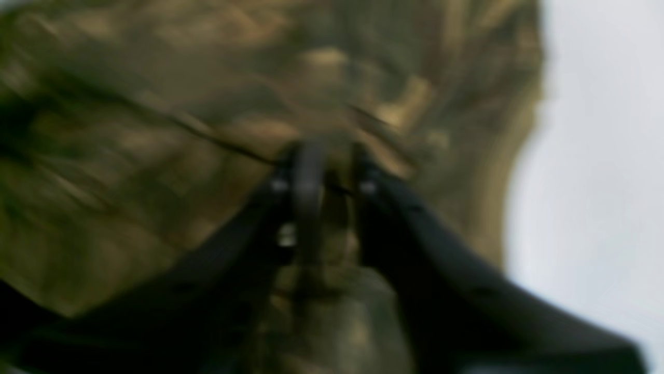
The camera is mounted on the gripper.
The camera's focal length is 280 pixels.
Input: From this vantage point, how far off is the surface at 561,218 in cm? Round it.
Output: 14
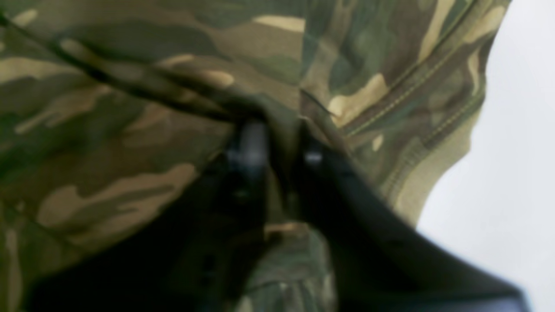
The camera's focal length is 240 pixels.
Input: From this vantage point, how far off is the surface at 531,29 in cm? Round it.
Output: 13
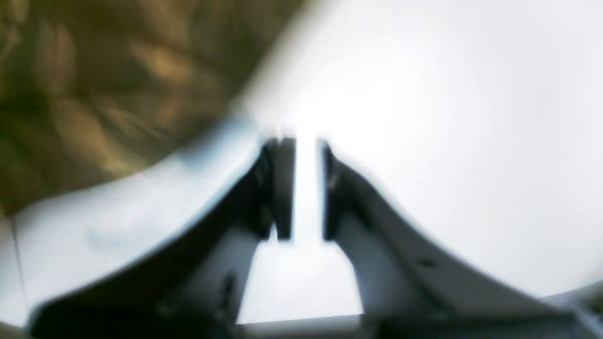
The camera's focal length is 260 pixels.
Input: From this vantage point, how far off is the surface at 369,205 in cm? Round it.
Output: 7
